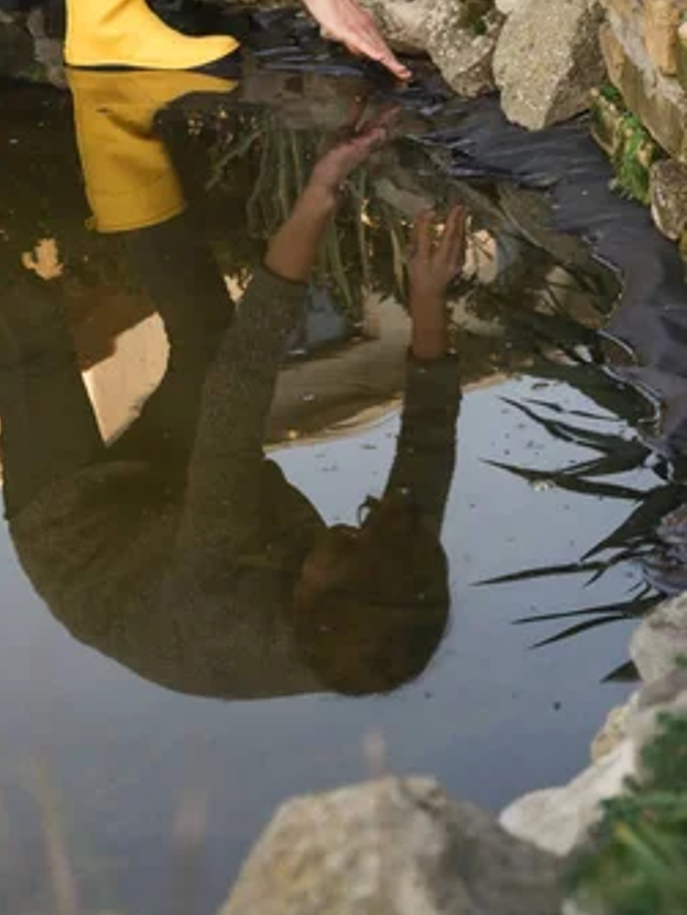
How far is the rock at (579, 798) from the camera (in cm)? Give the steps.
Edge pixels: (500, 825), (636, 752)
Physical span ≈ 12.8 cm
Span in the image = √((636 - 500)² + (825 - 752)²) = 154 px
Focal length ≈ 2120 px
Depth = focal length · physical span / span in the image = 2120 · 12.8 / 154 = 176.2 cm
